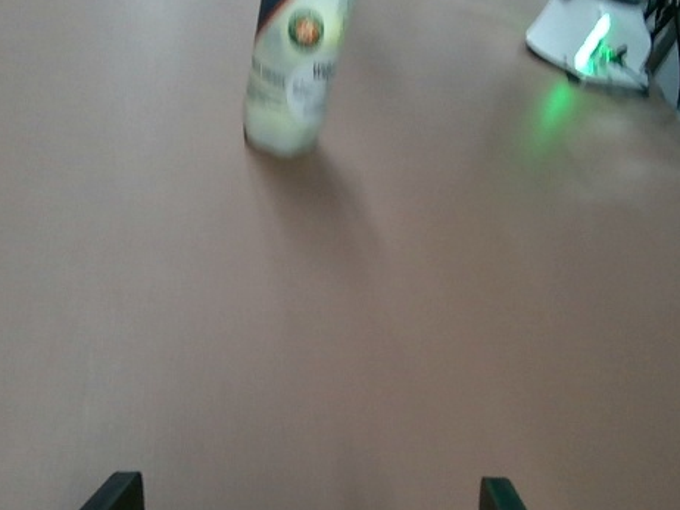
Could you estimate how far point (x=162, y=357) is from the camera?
344 millimetres
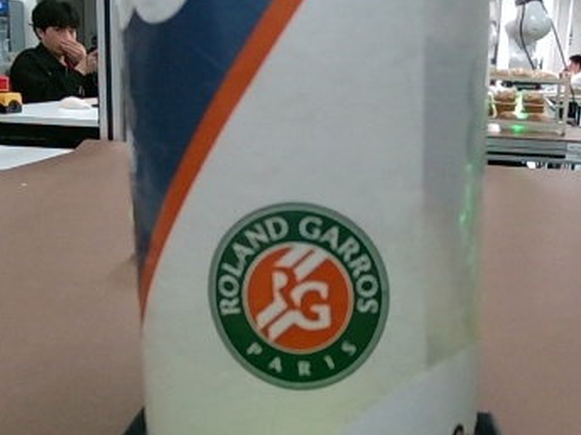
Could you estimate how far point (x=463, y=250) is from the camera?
112 millimetres
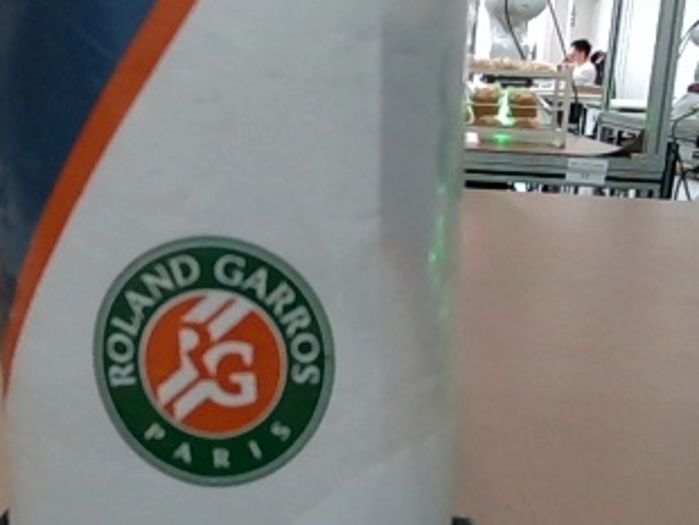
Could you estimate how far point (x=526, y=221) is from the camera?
946 millimetres
